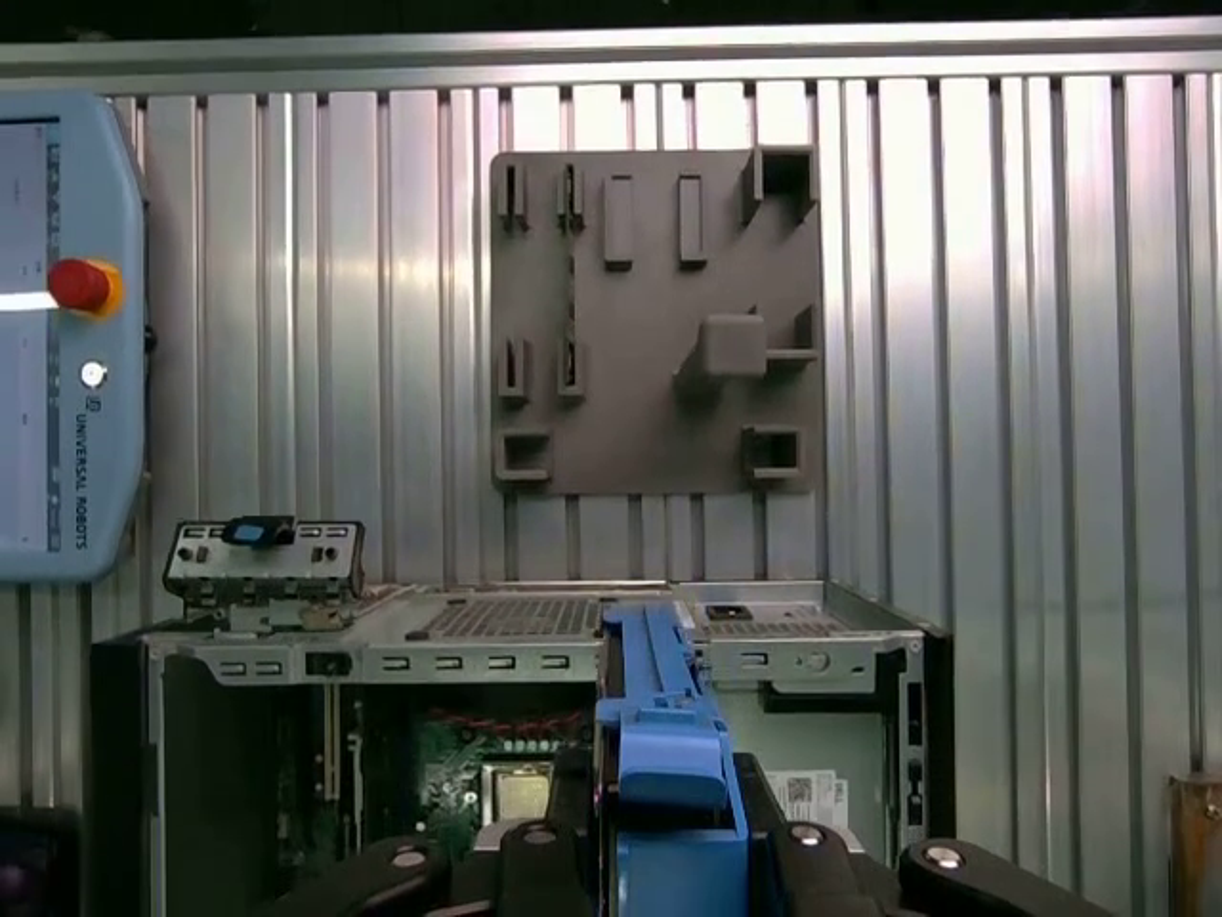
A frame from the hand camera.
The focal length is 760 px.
Width-wise, the grey slotted fixture plate at (659,285) comes in at 0.201 metres.
Between the white sticker at (808,793) and the grey slotted fixture plate at (659,285), the object deeper in the scene is the grey slotted fixture plate.
